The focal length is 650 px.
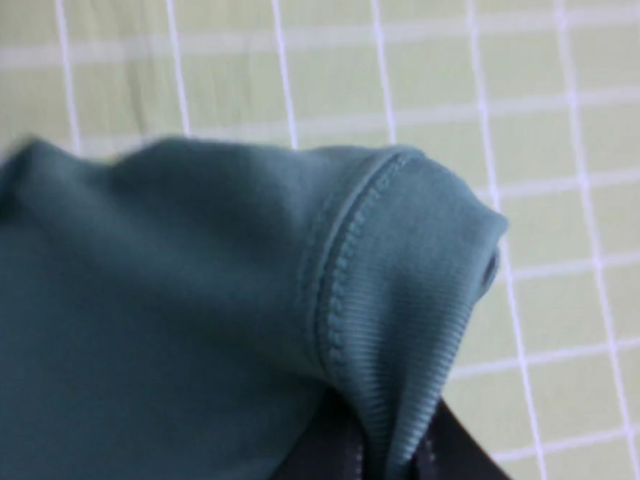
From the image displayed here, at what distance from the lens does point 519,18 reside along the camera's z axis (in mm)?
351

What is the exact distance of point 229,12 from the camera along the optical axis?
0.331m

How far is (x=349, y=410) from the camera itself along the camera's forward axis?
0.096m

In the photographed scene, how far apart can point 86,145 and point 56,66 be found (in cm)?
4.0

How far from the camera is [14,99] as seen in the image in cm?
31.3

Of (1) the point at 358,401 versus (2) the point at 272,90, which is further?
(2) the point at 272,90

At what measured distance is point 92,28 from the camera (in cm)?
32.1

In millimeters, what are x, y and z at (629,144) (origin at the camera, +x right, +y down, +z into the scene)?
(171, -53, 352)

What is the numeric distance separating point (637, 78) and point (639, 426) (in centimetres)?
19.1

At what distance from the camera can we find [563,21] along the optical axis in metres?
0.355

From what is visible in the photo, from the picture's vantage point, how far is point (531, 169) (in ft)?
1.118

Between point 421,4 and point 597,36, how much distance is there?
103mm

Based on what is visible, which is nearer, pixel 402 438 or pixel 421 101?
pixel 402 438

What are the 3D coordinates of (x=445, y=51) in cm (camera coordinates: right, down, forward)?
(6.6, -10.0, 34.3)

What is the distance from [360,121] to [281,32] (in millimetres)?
60

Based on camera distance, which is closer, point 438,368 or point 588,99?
point 438,368

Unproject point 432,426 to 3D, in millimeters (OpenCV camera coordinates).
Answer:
(16, 26, 90)

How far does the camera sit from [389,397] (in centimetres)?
9.0

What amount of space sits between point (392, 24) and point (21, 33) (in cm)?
18.0

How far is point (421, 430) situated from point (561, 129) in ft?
0.970

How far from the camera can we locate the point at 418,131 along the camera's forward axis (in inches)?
13.21
